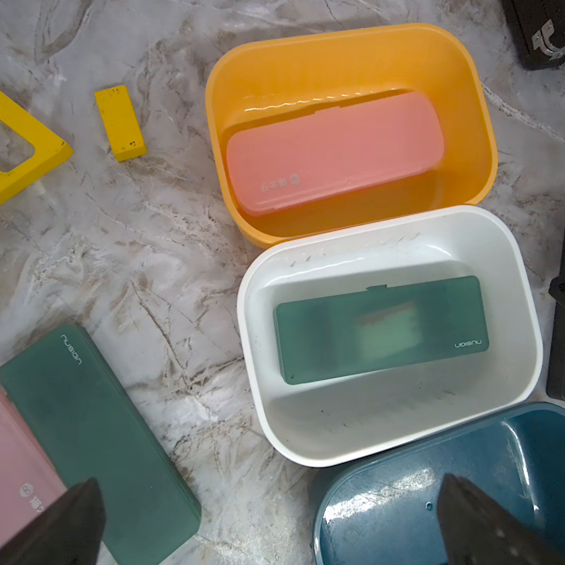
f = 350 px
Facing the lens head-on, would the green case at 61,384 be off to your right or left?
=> right
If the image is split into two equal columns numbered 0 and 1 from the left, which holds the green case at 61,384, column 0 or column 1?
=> column 0
